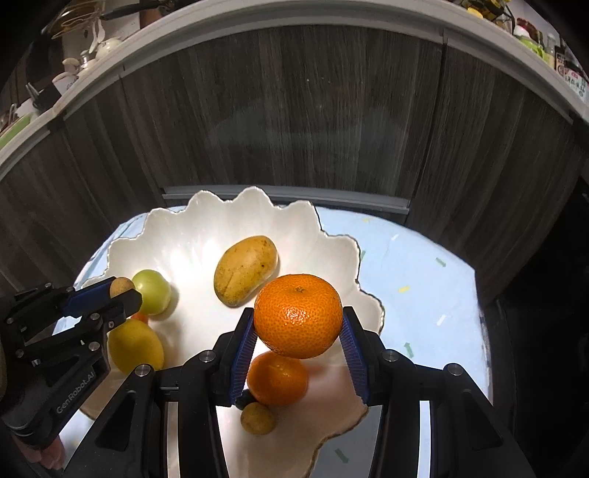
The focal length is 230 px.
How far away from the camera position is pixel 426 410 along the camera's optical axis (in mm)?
137

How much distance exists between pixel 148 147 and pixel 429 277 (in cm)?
58.1

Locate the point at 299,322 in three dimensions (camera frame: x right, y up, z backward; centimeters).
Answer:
(0.1, -3.1, -9.8)

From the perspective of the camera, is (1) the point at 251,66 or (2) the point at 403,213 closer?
(1) the point at 251,66

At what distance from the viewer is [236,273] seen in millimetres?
202

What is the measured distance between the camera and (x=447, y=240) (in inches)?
17.67

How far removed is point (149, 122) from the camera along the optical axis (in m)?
0.345

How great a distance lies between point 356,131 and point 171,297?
358mm

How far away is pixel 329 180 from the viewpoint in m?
0.409

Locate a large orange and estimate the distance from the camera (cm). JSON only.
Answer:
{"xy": [298, 316], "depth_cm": 9.9}

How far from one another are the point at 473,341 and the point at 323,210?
0.833ft

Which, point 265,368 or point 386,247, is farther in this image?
point 386,247

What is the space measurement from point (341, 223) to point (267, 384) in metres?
0.215

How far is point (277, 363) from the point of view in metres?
0.146

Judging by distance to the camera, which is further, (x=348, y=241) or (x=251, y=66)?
(x=251, y=66)

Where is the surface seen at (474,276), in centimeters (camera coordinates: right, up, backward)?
(21.0, -2.7, -20.8)

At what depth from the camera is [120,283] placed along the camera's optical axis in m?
0.131

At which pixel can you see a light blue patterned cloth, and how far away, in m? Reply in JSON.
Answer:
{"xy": [415, 276], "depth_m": 0.229}

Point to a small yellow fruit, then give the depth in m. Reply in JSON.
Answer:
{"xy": [258, 418], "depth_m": 0.127}

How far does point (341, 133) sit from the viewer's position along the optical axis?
1.090 feet
